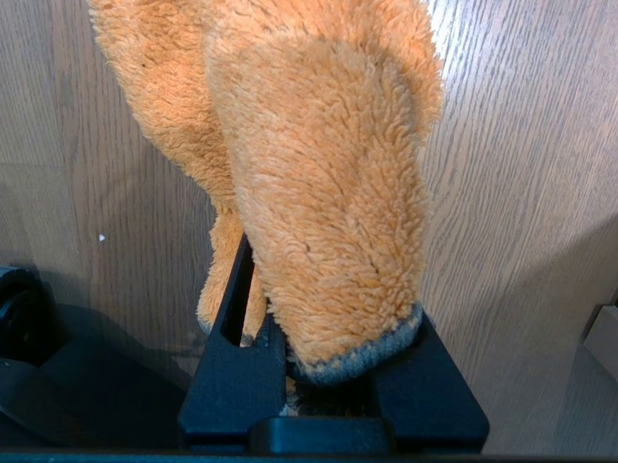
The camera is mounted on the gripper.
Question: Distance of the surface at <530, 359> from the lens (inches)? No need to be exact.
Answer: About 22 inches.

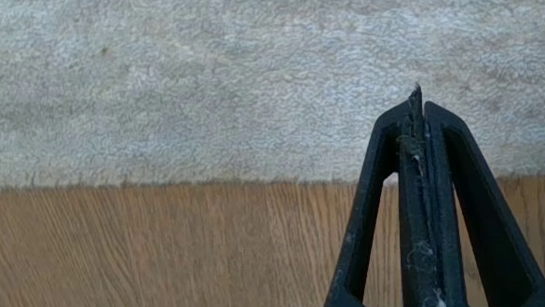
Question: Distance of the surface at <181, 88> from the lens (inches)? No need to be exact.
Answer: About 19 inches.

